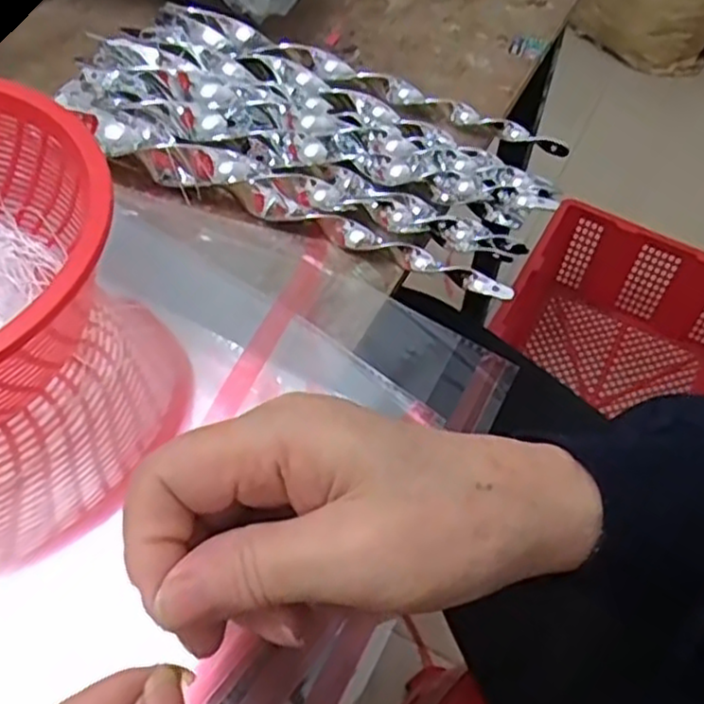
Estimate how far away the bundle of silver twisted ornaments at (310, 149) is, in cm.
43.8
